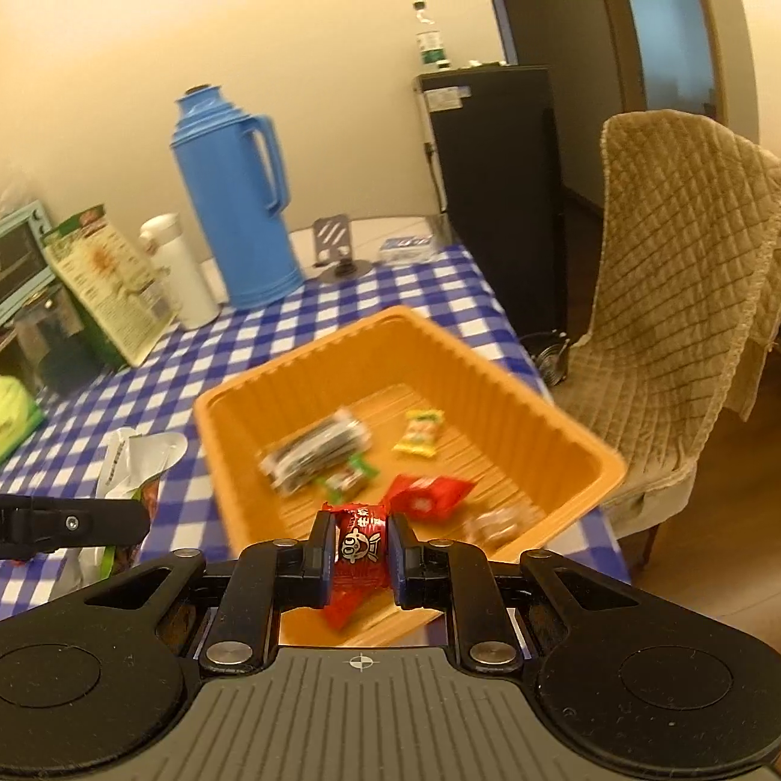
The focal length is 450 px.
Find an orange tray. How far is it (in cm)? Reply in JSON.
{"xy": [393, 361], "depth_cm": 42.7}
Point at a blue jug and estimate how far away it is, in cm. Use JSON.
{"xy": [240, 202], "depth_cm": 58.1}
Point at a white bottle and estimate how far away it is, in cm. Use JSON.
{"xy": [189, 297], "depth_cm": 64.0}
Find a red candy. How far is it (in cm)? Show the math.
Location: (420, 497)
Edge pixels: (384, 496), (462, 500)
Size in the image = √((462 − 384)² + (500 − 496)²) = 78 px
Real size ≈ 5.3 cm
Depth = focal length × real size ÷ size in the image = 450 × 5.3 ÷ 78 = 30.6 cm
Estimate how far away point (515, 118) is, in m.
0.807
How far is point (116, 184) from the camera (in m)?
1.176
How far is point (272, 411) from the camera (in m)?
0.403
